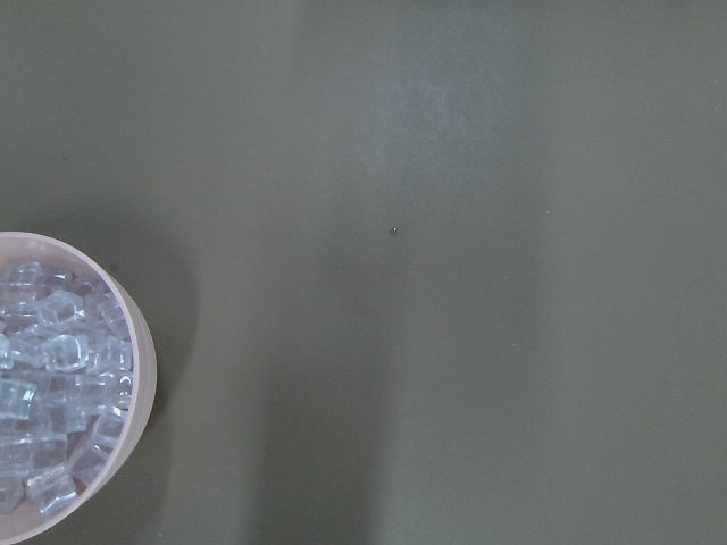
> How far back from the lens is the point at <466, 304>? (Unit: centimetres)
41.5 centimetres
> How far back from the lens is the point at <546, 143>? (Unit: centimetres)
43.6 centimetres
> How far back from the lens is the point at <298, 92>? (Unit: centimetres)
46.2 centimetres
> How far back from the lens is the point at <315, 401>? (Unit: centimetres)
41.0 centimetres
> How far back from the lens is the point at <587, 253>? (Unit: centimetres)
41.5 centimetres
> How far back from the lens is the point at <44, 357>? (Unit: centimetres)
36.8 centimetres
